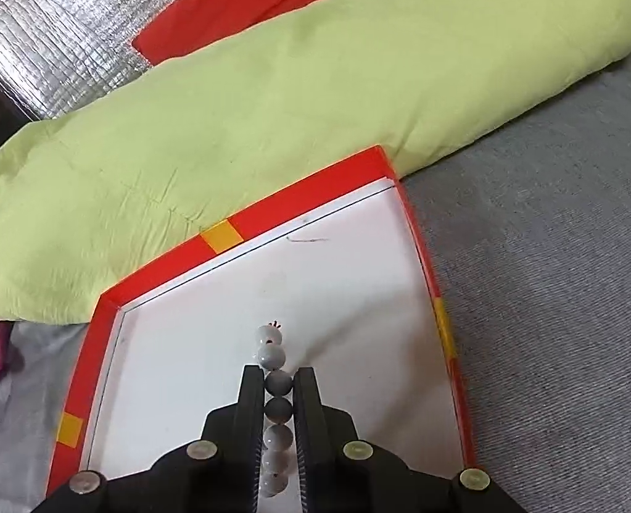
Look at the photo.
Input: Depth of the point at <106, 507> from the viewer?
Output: 56 mm
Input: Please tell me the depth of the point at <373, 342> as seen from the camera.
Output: 165 mm
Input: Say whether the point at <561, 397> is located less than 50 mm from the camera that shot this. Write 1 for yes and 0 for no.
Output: 0
